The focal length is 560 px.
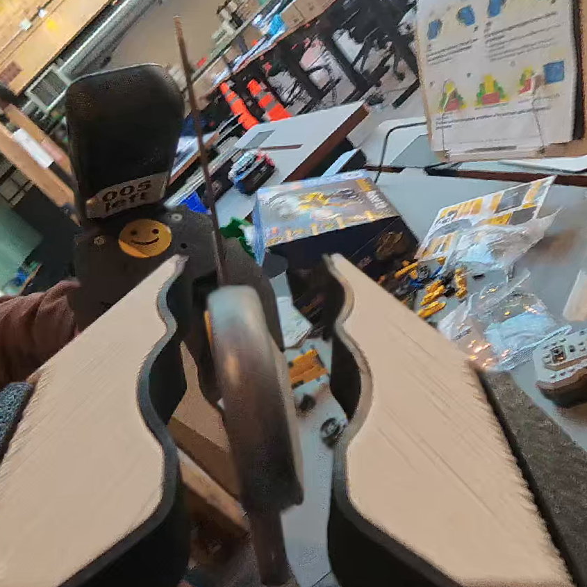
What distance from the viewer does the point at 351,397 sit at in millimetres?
103

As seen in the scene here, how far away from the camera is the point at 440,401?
9.1 centimetres

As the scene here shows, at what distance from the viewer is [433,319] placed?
0.756 m

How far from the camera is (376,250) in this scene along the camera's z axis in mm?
913

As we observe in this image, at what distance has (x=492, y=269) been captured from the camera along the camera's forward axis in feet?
2.354

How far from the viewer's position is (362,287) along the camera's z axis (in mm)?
121

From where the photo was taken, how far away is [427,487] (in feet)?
0.247

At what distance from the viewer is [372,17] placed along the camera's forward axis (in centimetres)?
430.5

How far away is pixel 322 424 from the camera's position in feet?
2.408
